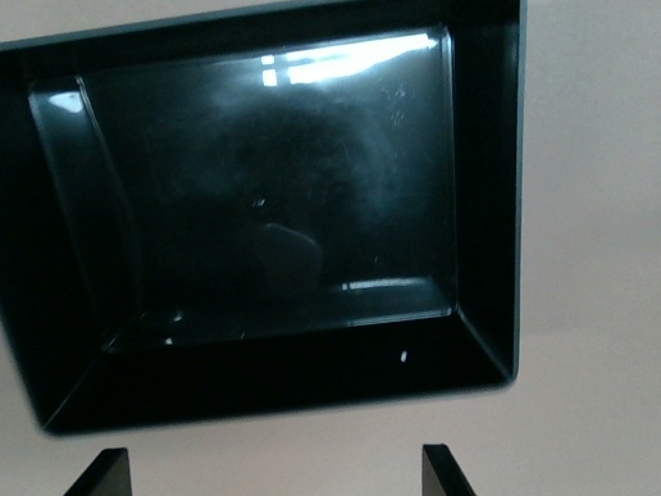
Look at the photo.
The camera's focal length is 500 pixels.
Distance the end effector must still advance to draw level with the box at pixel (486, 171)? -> 6.6 inches.
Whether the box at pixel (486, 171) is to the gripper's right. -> Yes.
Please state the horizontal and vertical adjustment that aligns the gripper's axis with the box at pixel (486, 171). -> 5.0 inches right and 4.2 inches up.
